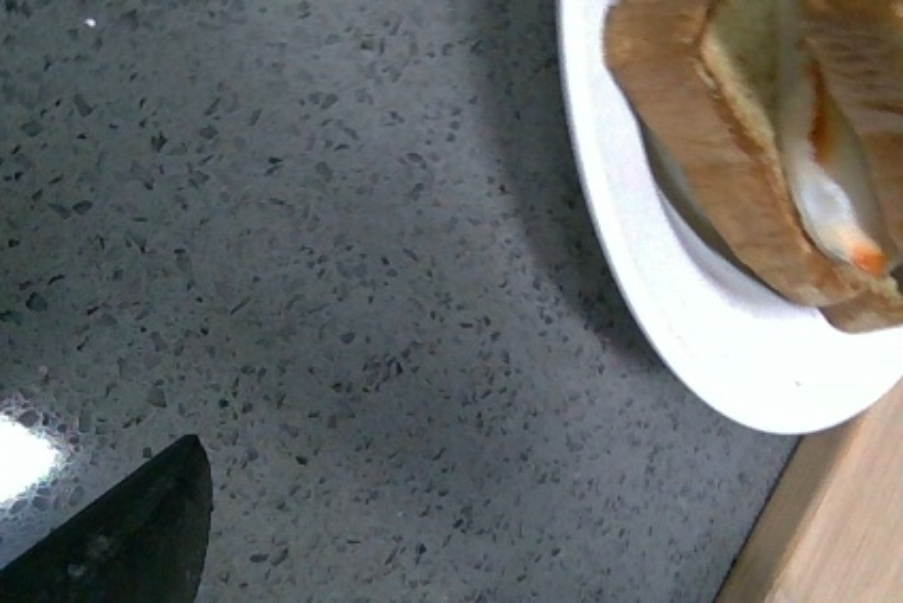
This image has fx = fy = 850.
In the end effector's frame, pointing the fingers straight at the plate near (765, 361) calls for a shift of 5.9 cm to the right and 4.5 cm down.
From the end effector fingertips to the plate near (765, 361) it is 12.0 cm.
